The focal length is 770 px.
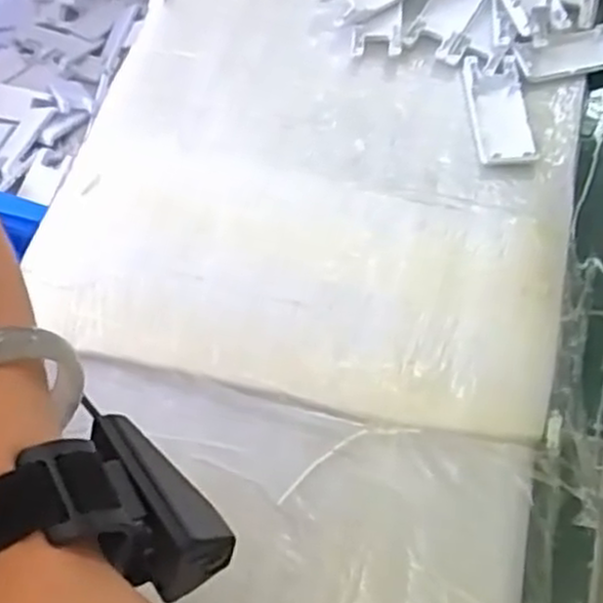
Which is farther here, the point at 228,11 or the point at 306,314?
the point at 228,11

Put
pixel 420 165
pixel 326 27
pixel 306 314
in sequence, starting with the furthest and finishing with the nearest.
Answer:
pixel 326 27 → pixel 420 165 → pixel 306 314

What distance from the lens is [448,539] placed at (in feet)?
1.47

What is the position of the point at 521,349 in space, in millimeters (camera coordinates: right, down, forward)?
(140, 31, 499)

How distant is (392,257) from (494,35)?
228 mm

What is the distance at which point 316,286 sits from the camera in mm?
510

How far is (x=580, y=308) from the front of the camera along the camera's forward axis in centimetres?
52.4

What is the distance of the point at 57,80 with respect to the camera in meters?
0.89

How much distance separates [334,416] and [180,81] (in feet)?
0.98

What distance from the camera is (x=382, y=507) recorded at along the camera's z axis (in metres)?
0.46

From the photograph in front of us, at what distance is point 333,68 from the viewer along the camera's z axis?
616mm

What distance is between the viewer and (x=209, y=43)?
0.62 meters

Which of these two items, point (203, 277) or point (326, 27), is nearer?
point (203, 277)

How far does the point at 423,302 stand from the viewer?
0.50 metres

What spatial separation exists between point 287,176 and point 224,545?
13.01 inches

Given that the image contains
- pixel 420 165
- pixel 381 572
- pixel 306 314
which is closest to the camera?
pixel 381 572

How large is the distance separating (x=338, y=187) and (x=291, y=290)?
0.09 metres

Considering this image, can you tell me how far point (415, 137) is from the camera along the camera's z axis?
1.904ft

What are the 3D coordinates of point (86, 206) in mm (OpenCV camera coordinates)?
(-151, -67, 530)

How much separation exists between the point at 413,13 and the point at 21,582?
548mm

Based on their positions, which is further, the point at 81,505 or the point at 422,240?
the point at 422,240

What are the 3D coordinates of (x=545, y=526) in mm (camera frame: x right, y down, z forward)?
(141, 130, 453)

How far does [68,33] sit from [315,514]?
2.411 feet
